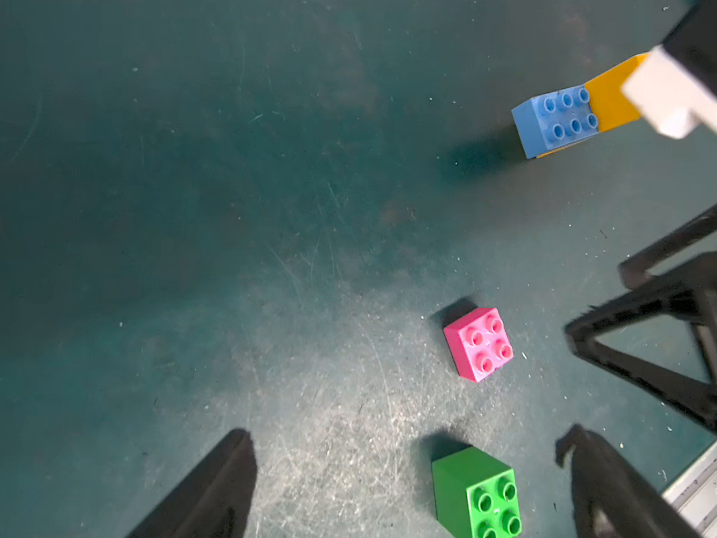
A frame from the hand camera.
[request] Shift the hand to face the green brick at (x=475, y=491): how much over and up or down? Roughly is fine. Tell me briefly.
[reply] Jog 3 centimetres right and 12 centimetres down.
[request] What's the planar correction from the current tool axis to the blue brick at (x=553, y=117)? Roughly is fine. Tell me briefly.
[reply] I'd say 9 centimetres right and 3 centimetres up.
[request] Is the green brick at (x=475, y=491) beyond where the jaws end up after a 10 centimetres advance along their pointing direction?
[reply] No.
